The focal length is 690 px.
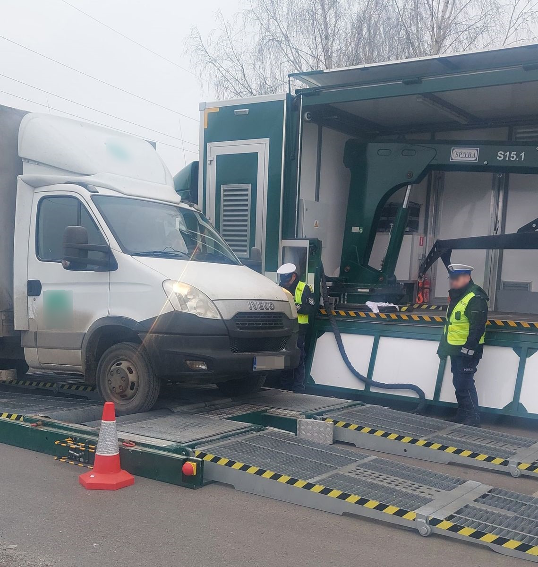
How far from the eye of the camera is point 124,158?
781 cm

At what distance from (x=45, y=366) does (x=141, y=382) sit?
1.40 meters

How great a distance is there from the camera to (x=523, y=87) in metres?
8.69

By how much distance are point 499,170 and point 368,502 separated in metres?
5.93

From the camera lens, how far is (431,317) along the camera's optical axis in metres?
7.95

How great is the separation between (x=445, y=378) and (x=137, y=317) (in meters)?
3.54

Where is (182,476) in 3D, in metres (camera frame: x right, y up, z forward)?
(-0.64, -1.43, 5.13)

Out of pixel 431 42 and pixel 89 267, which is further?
pixel 431 42

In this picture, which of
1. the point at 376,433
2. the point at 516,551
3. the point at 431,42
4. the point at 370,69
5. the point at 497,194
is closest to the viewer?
the point at 516,551

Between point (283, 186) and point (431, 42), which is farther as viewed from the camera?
point (431, 42)

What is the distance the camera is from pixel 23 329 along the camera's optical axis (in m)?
7.36

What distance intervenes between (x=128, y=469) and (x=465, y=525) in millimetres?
2550

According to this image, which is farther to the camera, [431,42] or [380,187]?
[431,42]

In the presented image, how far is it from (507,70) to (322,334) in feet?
12.2

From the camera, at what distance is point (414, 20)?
21.4 metres

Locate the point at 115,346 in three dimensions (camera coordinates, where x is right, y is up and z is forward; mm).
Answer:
(-1472, -600, 6641)

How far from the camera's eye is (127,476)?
5.20 m

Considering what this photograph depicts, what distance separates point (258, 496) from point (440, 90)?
210 inches

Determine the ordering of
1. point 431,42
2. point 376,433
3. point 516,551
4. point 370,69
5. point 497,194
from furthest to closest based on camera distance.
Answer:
point 431,42, point 497,194, point 370,69, point 376,433, point 516,551

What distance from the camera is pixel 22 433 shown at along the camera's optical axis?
604 centimetres

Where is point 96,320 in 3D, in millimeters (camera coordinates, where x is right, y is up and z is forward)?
(-1683, -356, 6742)

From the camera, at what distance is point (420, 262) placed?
440 inches

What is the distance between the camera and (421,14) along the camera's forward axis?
21.3m
